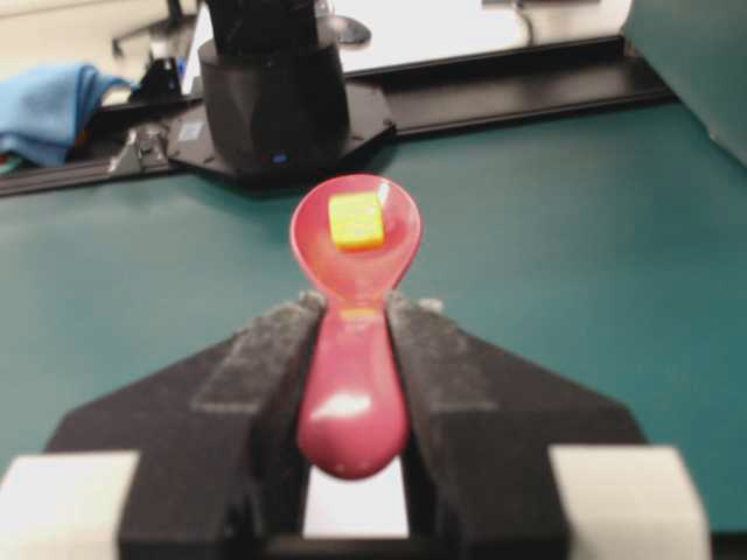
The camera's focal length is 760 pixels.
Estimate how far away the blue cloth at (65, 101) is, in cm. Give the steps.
True span ≈ 8.8 cm
Endpoints: (65, 64), (65, 155)
Span in the image = 155 − 64 = 91 px
Depth = focal length × true span / span in the image = 760 × 8.8 / 91 = 73.5 cm
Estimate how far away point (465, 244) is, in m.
0.536
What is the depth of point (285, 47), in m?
0.613
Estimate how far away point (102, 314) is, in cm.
50.2
